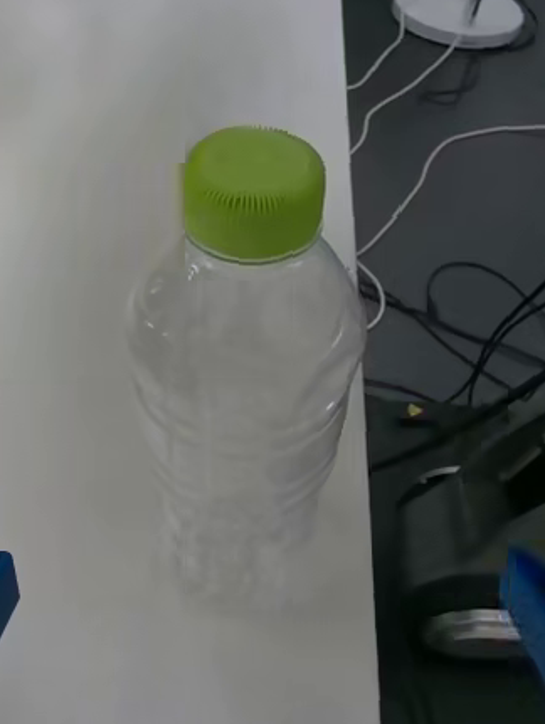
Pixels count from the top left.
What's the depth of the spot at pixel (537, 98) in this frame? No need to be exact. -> 206cm
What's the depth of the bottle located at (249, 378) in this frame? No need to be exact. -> 16cm
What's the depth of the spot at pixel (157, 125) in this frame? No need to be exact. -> 52cm
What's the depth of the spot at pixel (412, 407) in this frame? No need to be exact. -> 102cm
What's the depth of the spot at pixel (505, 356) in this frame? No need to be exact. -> 138cm
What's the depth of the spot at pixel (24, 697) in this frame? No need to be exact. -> 26cm
